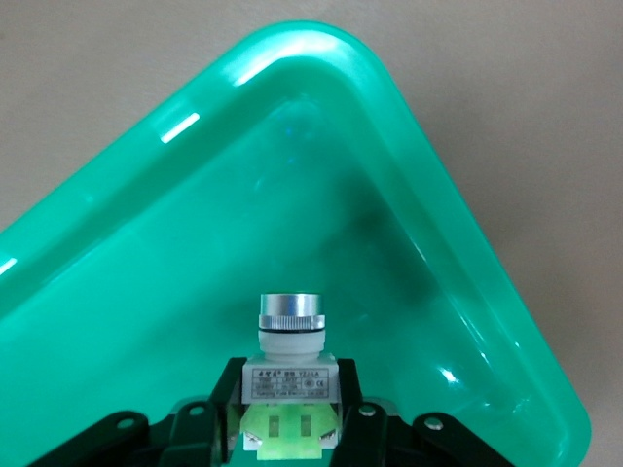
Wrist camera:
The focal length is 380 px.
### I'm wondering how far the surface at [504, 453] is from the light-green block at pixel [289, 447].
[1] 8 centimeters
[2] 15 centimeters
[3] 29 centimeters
2

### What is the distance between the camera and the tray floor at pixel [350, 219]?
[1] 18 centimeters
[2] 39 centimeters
1

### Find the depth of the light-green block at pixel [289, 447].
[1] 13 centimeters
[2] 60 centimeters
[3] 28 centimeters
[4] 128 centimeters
1

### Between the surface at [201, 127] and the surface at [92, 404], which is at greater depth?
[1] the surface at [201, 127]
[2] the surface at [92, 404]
2

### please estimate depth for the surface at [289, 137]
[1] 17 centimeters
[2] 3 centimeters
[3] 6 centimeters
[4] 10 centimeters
1

